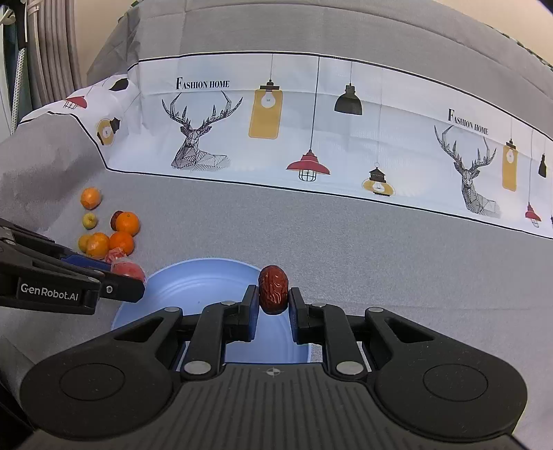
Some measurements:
The date at (273, 289) vs the red fruit at (128, 271), which is nearer the lens?
a) the red fruit
b) the date
b)

How much more distant from the viewpoint is point (413, 98) than point (302, 326)?
a) 34 cm
b) 58 cm
c) 20 cm
a)

Tell me how far into the scene point (86, 225) sits, measured from the camera.
a) 63 cm
b) 18 cm
c) 117 cm
d) 34 cm
d)

does the camera sit more than 30 cm from point (162, 188)
a) Yes
b) No
a)

Is point (444, 105) nearer the camera than point (75, 326) is?
a) Yes
b) No
b)

